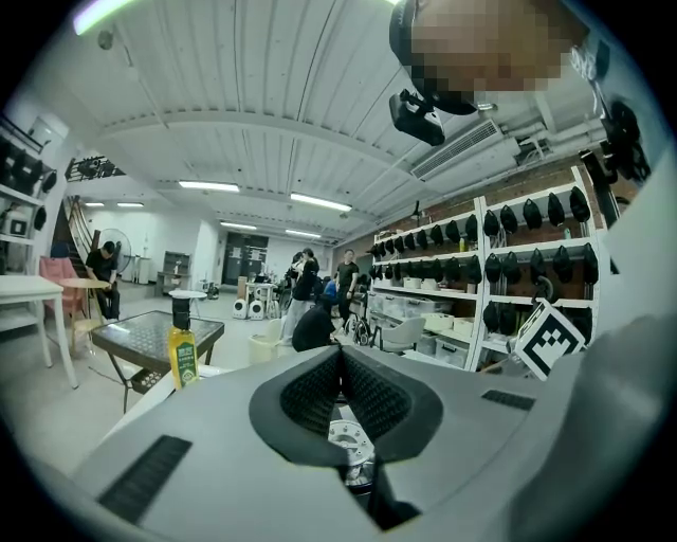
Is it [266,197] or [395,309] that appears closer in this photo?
[395,309]

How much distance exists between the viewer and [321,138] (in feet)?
5.384

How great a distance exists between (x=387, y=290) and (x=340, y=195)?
7.589 feet

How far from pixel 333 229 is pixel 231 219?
3.240 metres

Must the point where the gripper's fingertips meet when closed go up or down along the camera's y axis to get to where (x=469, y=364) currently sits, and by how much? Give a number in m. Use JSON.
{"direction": "down", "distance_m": 0.901}

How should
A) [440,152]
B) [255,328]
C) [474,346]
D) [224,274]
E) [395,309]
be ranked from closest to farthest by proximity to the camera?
[474,346]
[440,152]
[395,309]
[255,328]
[224,274]

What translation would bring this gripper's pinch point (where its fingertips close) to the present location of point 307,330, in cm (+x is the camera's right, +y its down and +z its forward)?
(-36.0, 67.7, 166.2)

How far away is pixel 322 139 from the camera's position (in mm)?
1649

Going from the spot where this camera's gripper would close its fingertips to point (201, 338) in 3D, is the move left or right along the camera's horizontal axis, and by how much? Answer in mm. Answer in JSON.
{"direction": "left", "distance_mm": 755}

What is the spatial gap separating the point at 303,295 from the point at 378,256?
158.6 centimetres

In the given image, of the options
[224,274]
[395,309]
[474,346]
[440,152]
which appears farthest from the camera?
[224,274]

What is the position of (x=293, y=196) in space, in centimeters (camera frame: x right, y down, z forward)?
(-82.7, -135.1, 280.7)

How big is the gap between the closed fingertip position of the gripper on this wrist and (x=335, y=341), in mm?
2395

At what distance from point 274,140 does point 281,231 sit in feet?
10.273

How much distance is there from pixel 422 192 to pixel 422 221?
0.895 meters

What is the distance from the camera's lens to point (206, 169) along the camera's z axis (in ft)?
7.806

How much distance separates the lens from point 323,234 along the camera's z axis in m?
4.873

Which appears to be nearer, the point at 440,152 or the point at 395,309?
the point at 440,152

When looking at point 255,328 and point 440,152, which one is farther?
point 255,328

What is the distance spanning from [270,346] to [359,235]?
12.880ft

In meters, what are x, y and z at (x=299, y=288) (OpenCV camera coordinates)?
(-0.568, 0.307, 2.364)

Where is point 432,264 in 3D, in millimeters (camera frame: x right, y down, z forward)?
(1185, -50, 1837)

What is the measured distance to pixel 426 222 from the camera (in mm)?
2226

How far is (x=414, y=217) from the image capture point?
240.9 cm

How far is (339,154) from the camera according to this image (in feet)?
7.023

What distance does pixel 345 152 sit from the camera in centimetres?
211.0

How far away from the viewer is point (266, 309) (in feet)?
11.618
